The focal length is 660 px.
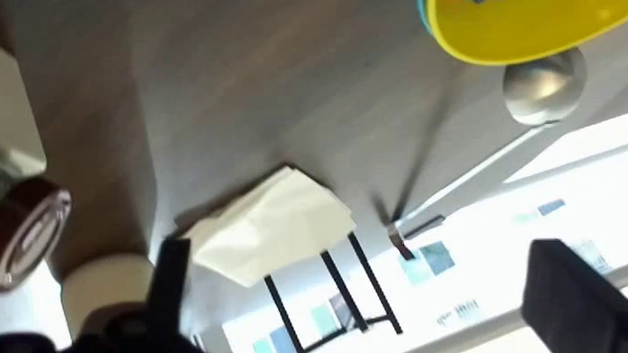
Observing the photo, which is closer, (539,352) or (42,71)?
(42,71)

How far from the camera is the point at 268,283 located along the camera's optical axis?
70.5 centimetres

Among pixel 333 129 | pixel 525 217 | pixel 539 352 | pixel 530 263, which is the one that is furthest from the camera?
pixel 525 217

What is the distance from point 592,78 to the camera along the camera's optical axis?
0.633 meters

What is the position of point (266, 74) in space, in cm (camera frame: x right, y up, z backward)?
(-2.9, 6.2, -40.0)

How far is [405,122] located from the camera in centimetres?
54.4

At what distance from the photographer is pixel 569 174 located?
187.2 centimetres

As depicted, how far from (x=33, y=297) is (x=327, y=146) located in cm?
27.4

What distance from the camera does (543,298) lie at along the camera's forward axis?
163 millimetres

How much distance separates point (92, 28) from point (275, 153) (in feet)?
0.690

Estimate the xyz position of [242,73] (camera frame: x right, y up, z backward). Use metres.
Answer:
(-0.043, 0.061, -0.390)

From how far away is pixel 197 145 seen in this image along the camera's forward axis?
0.438 m

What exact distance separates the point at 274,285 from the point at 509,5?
437mm

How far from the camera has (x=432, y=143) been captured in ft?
1.983

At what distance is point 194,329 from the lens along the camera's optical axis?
0.800 metres

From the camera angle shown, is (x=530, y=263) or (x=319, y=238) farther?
(x=319, y=238)

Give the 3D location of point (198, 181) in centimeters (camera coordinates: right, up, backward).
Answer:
(-8.5, -0.3, -48.2)

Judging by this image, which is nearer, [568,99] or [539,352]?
[568,99]

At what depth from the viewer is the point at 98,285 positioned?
50.9 centimetres

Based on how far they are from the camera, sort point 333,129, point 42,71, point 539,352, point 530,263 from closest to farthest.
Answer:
point 530,263
point 42,71
point 333,129
point 539,352

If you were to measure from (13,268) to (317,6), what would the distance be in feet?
0.711

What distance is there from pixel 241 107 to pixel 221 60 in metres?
0.056

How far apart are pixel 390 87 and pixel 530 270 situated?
12.74 inches
